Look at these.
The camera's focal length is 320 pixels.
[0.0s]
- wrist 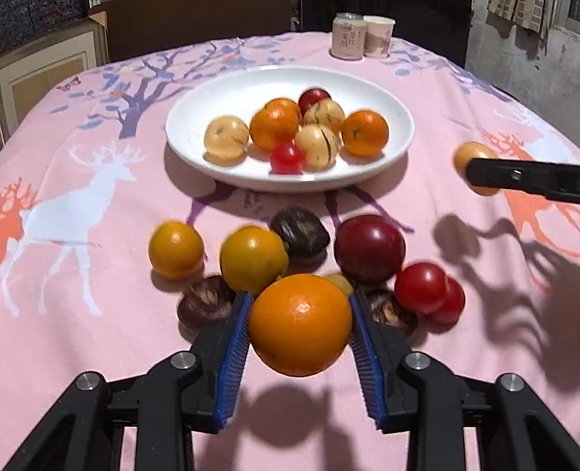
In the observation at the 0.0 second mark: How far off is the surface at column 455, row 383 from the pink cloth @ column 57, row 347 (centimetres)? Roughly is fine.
21
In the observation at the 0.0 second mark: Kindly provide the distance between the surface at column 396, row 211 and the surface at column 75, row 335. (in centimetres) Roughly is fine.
26
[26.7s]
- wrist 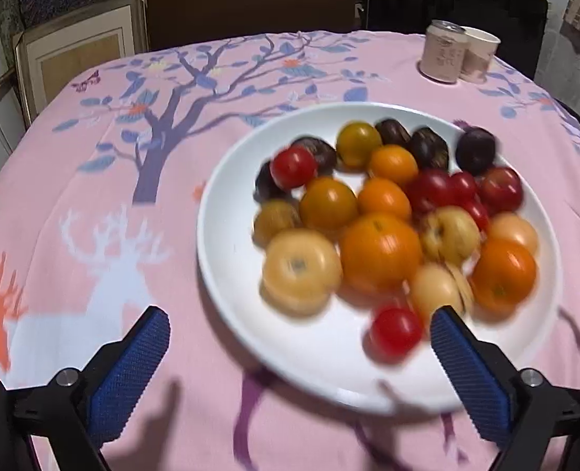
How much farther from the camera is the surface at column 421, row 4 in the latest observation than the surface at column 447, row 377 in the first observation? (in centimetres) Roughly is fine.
90
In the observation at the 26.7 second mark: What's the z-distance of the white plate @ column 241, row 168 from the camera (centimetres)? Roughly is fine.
23
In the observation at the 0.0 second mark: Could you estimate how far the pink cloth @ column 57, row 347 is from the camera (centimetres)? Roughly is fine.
16
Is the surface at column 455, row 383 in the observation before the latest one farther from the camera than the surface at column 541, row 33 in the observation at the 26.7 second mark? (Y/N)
N
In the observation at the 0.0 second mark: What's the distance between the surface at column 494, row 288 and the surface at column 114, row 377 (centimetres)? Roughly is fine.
26
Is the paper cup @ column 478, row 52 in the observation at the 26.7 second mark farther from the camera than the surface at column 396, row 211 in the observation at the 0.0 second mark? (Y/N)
Y
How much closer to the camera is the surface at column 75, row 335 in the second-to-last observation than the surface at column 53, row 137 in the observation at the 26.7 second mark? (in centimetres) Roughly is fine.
15
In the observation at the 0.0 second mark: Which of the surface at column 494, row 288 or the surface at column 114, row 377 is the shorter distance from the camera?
surface at column 114, row 377
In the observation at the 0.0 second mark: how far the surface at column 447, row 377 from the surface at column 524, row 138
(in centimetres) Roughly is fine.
46
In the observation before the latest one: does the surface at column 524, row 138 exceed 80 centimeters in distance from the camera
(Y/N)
N
